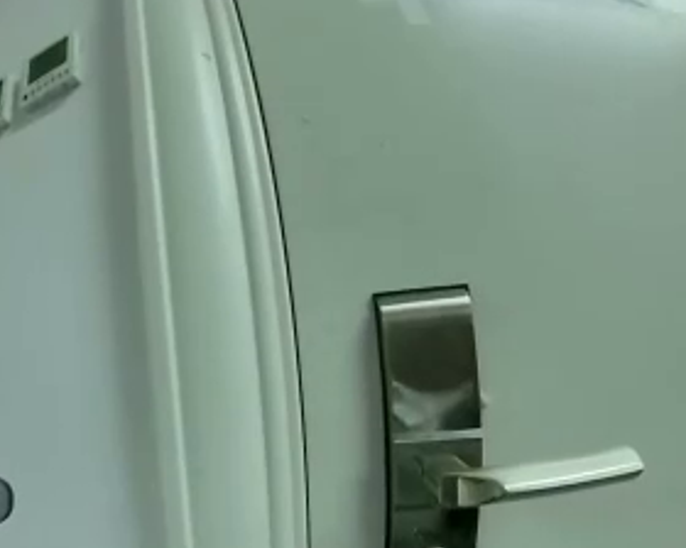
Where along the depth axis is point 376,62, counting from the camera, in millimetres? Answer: Approximately 340 millimetres
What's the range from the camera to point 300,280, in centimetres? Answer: Approximately 29.4 centimetres
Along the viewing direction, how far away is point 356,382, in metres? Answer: Approximately 0.277 metres
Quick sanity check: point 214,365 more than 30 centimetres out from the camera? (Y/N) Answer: N
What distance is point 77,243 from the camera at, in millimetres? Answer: Approximately 298 millimetres
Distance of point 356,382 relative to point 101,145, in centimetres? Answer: Approximately 32.5 centimetres
